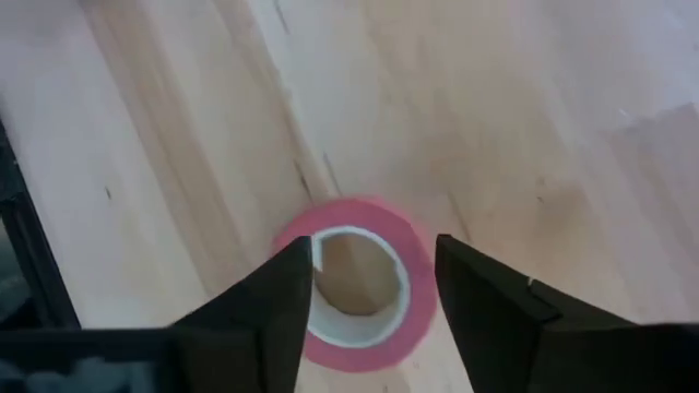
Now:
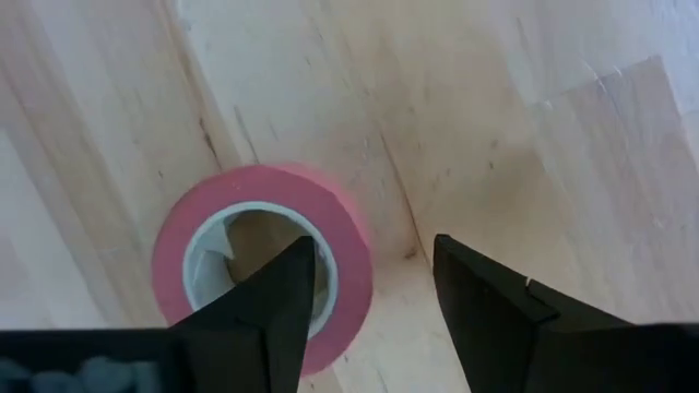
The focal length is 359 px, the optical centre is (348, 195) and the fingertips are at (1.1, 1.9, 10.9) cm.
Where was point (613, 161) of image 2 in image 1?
[653, 194]
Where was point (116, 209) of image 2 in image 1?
[231, 234]
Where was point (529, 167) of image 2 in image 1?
[574, 201]
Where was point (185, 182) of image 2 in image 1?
[285, 214]
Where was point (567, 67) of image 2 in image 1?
[605, 114]
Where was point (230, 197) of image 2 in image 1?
[321, 223]
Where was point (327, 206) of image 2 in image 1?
[399, 229]
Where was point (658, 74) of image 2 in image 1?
[693, 118]
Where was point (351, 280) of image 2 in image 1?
[420, 291]
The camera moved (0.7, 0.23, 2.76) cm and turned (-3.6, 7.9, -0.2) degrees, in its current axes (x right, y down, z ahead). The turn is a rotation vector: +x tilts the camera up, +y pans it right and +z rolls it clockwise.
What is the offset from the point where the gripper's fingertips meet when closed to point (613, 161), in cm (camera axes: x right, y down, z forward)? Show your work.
Same point in image 1: (653, 194)
Lens distortion: small
With the camera's turn undone = (653, 194) rotated by (3.6, -7.9, 0.2) degrees = (577, 173)
Parallax in x = 577 - 613 = -36 px
Pixels from centre = 577 - 348 = 229 px
Depth = (focal length · move right - pixels from centre · move ahead) / parallax = (359 · 0.7 - 229 · 2.76) / (-36) = (251.3 - 632.04) / (-36) = -380.74 / (-36) = 10.6 cm
Right of the camera = (x - centre x) · depth / focal length = (613 - 348) · 10.6 / 359 = 7.8 cm
Down from the camera = (y - centre y) · depth / focal length = (161 - 195) · 10.6 / 359 = -1.0 cm
From the fingertips = (right, down, depth) - fingertips = (7.8, -1.0, 10.6) - (1.1, 1.9, 10.9) = (6.7, -2.9, -0.3) cm
Would closing now pinch that exact spot? no
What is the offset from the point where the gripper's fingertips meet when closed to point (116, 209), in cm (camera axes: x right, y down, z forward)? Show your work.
Same point in image 1: (231, 234)
Lens distortion: small
With the camera's turn undone = (231, 234) rotated by (3.6, -7.9, 0.2) degrees = (174, 212)
Parallax in x = 174 - 116 = 58 px
Pixels from centre = 174 - 348 = -174 px
Depth = (focal length · move right - pixels from centre · move ahead) / parallax = (359 · 0.7 - (-174) · 2.76) / 58 = (251.3 - (-480.24)) / 58 = 731.54 / 58 = 12.6 cm
Right of the camera ≈ -8.3 cm
Down from the camera ≈ 0.5 cm
From the fingertips = (right, down, depth) - fingertips = (-8.3, 0.5, 12.6) - (1.1, 1.9, 10.9) = (-9.4, -1.4, 1.7) cm
Would closing now pinch that exact spot? no
